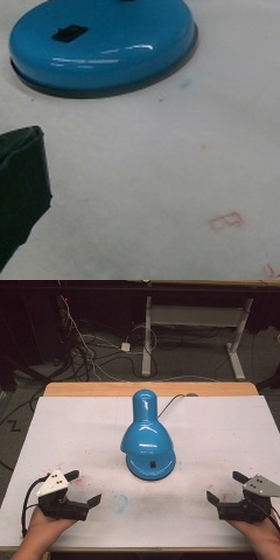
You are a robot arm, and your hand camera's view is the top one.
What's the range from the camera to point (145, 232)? The depth is 14.8 cm.
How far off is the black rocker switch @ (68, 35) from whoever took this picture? The depth is 23.5 cm.
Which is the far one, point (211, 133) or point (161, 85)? Point (161, 85) sits farther back.
